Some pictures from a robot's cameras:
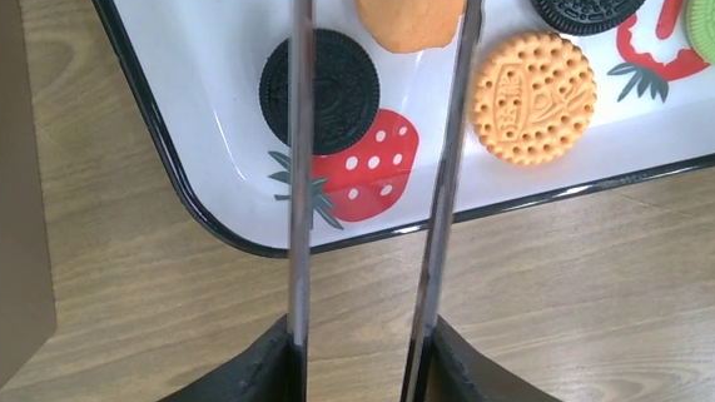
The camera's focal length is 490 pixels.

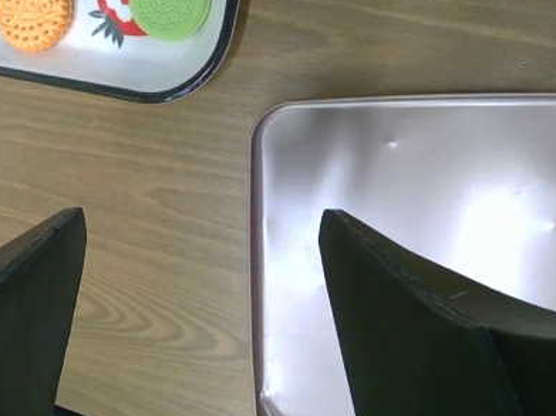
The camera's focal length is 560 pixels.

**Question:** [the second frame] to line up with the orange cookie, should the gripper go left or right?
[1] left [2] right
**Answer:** 1

